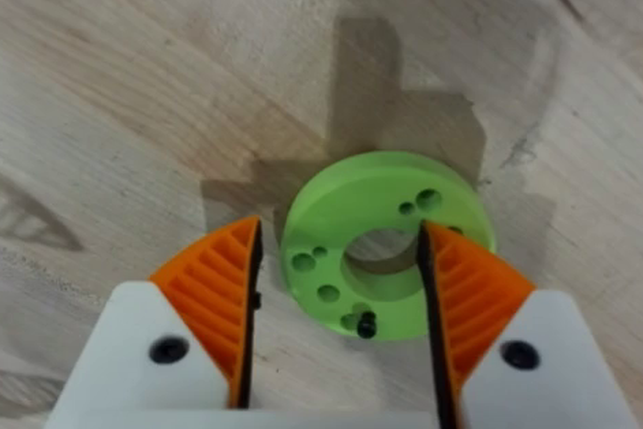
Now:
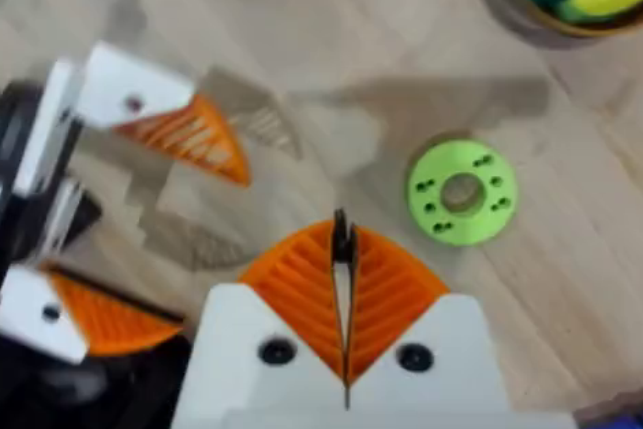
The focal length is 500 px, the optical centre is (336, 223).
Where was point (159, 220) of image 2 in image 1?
out of view
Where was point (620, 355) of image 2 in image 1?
out of view
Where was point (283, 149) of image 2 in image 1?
[41, 242]
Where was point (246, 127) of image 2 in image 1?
out of view
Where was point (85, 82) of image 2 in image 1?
out of view
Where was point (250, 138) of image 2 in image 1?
out of view
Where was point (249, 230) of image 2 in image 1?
[58, 359]
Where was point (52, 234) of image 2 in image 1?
out of view
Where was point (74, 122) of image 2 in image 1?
out of view
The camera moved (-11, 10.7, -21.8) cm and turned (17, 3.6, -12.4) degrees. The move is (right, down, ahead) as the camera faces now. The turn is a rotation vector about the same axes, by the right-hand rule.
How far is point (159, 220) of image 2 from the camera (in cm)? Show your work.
Same point in image 1: out of view, so can't triangulate
Depth ≈ 45.4 cm
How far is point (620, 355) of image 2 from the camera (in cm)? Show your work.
Same point in image 1: out of view, so can't triangulate
Depth ≈ 45.8 cm
